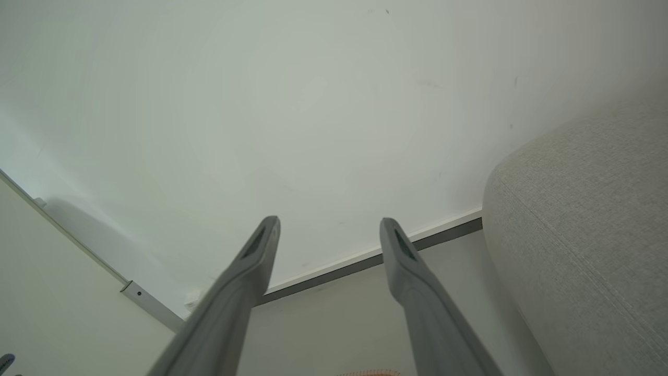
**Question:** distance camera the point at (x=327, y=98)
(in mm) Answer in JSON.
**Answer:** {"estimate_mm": 580}

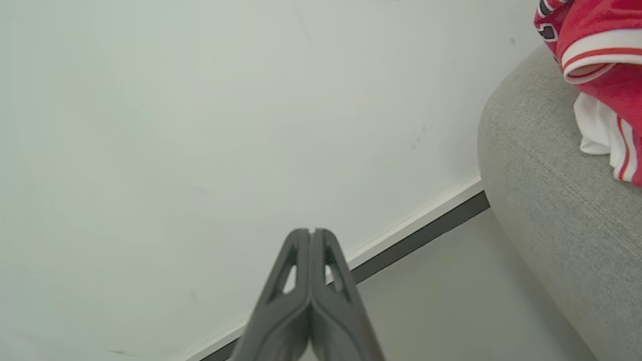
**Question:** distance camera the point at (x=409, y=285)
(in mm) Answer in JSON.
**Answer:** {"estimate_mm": 762}

